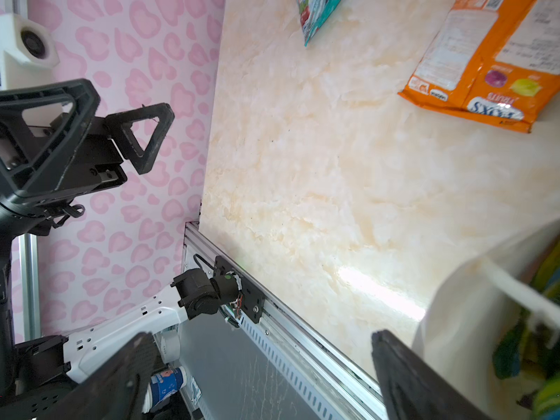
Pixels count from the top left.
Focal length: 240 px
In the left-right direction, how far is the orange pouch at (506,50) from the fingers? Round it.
right by 22cm
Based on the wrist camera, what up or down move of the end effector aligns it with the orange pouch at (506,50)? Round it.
up by 11cm
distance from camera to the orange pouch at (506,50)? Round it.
21cm
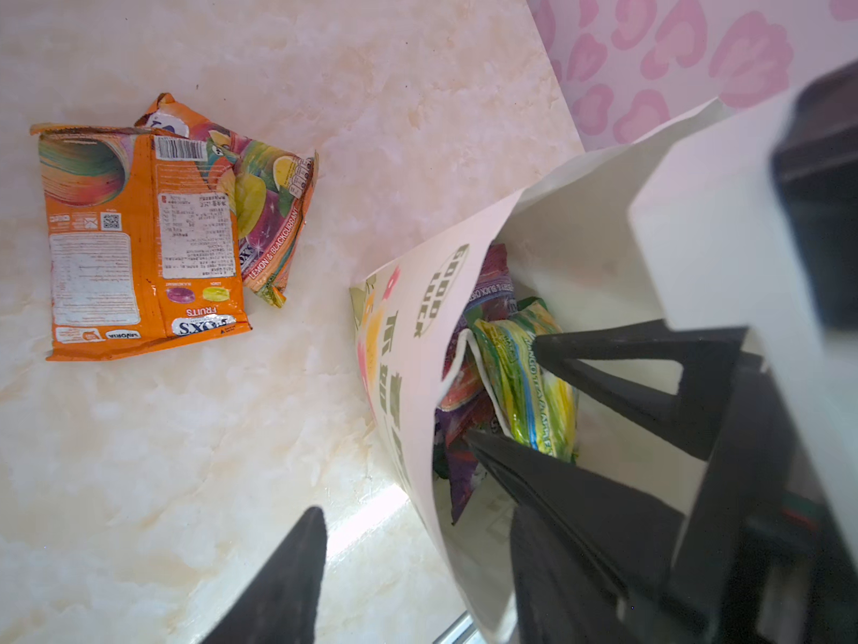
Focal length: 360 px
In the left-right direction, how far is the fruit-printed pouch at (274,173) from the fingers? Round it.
left by 11cm
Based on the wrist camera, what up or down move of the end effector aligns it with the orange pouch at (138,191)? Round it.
up by 5cm
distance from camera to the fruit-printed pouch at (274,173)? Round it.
30cm
